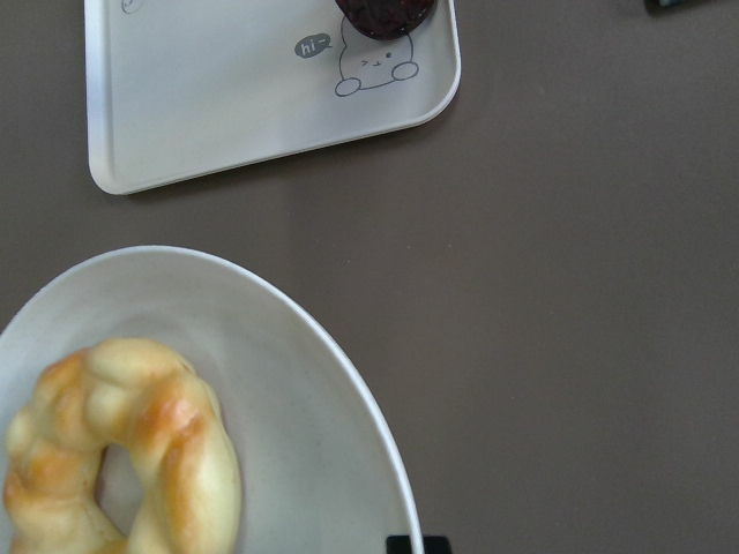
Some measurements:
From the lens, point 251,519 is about 18 cm away.
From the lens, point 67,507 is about 19 cm away.
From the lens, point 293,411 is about 17 cm away.
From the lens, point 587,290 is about 30 cm away.
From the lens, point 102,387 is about 18 cm away.
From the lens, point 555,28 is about 32 cm away.
